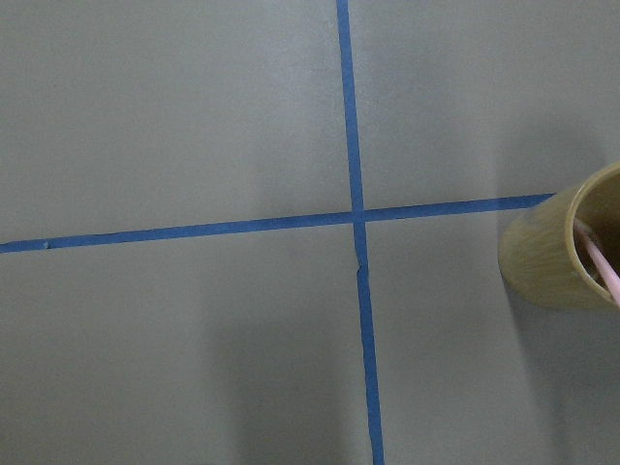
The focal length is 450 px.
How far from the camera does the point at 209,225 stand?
1.296 feet

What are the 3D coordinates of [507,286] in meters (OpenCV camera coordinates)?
(0.156, 0.044, 0.357)

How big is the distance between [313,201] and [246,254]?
7.4 cm

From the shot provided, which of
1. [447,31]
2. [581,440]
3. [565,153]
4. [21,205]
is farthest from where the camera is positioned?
[21,205]

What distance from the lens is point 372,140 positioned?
1.266ft

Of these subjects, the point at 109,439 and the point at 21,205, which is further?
the point at 21,205

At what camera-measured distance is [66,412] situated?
0.390 metres

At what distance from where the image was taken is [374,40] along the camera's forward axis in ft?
1.304

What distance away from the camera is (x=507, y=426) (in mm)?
343

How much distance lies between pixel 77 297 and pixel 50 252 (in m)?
0.051

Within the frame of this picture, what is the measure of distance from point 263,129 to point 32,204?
230 mm

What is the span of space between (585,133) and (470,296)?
164 mm

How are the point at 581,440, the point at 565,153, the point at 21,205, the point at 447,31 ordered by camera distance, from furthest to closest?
the point at 21,205 > the point at 447,31 > the point at 565,153 > the point at 581,440

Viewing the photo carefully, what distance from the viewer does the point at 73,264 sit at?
407 mm

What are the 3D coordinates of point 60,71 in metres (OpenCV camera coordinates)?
(-0.244, -0.156, 0.435)

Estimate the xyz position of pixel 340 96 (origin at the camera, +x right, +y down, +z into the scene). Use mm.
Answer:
(26, -119, 395)

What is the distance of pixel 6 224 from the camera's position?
1.383 ft

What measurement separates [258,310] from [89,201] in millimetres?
188

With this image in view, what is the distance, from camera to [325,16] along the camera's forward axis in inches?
15.99

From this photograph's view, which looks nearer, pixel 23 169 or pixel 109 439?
pixel 109 439

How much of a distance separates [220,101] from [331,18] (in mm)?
125

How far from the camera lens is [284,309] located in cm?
37.7

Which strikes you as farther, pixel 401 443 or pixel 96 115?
pixel 96 115
